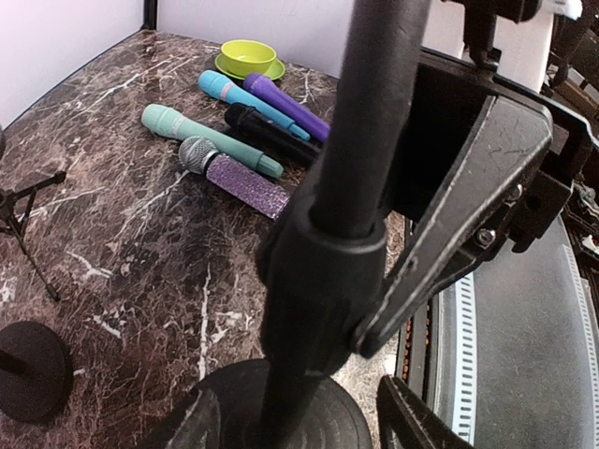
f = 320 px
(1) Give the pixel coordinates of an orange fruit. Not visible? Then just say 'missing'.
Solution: missing
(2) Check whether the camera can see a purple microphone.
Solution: Yes
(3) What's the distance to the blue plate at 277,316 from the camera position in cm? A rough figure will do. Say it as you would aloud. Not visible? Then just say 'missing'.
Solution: missing
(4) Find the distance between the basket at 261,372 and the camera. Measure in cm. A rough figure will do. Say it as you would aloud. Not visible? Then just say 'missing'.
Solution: missing
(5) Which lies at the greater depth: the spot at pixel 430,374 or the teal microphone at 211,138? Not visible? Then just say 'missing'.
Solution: The teal microphone at 211,138
